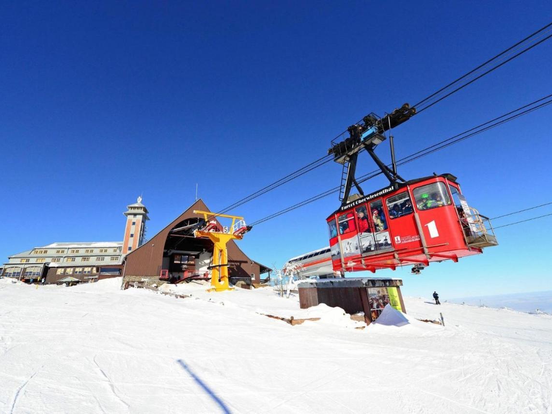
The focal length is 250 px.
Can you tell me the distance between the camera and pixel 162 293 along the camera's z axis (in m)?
19.0

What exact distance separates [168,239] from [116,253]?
34.6 metres

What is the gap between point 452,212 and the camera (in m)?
8.46

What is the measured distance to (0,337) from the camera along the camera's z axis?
18.5 feet

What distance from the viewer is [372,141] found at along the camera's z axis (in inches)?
458

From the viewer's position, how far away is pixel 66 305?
10.5 meters

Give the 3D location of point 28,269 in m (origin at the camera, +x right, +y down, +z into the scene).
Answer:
(-58.82, 14.96, 57.91)

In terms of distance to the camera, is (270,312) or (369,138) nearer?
(369,138)

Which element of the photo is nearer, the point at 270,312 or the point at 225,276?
the point at 270,312

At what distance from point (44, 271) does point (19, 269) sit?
17.2 m

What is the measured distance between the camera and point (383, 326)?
13346 mm

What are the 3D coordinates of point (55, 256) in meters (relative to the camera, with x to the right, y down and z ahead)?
(-54.44, 12.17, 60.22)

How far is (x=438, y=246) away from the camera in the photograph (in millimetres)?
8426

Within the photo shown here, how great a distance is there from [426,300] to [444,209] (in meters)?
30.9

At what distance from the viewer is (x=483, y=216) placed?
28.2 feet

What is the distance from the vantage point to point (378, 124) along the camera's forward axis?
11.3 m

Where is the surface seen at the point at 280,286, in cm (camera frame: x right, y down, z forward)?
(65, 1154, 3596)

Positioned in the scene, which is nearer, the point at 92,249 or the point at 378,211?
the point at 378,211

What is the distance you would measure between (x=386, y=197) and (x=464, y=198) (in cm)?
258

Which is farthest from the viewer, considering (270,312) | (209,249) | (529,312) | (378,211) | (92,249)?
(92,249)

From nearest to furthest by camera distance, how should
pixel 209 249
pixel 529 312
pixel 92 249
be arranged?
pixel 529 312, pixel 209 249, pixel 92 249

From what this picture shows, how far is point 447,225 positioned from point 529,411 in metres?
4.83

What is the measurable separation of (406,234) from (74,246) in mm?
78018
